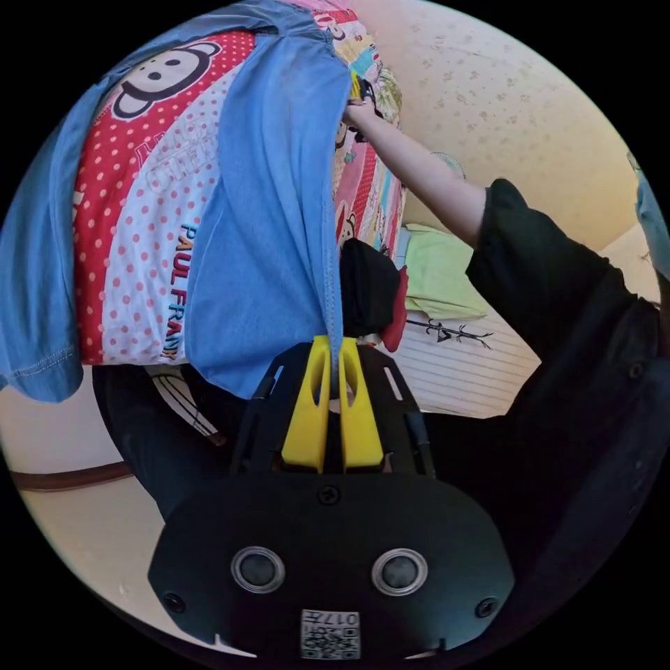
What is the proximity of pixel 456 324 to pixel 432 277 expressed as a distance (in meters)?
0.72

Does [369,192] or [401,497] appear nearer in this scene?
[401,497]

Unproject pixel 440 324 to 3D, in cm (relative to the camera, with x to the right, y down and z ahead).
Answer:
(132.2, -23.7, 234.9)

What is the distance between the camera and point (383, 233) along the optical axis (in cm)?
102.8

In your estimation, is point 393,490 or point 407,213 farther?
point 407,213

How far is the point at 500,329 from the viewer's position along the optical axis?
85.24 inches

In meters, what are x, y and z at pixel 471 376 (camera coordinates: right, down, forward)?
(1.842, 0.475, 2.343)

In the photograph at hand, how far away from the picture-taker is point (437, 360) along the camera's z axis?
2483 mm

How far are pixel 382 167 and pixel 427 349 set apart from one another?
2.23m

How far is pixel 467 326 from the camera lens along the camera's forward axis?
2.31m

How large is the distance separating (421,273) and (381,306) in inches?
70.54

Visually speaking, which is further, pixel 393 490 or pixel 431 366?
pixel 431 366

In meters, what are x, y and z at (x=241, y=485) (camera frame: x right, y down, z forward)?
(-0.030, 0.044, 0.046)

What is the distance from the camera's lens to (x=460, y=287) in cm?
204.2

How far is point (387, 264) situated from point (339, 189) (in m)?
0.35

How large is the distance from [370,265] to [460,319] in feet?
7.24

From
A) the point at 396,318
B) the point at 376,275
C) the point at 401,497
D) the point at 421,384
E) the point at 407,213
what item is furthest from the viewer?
the point at 421,384

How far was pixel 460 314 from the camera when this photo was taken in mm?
2120

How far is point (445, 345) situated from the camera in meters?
2.43

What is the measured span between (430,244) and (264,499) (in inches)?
104.51

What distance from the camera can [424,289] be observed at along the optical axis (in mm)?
2141

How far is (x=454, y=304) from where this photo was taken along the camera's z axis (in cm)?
207.4

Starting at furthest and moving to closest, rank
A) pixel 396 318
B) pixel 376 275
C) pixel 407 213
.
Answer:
pixel 407 213, pixel 396 318, pixel 376 275
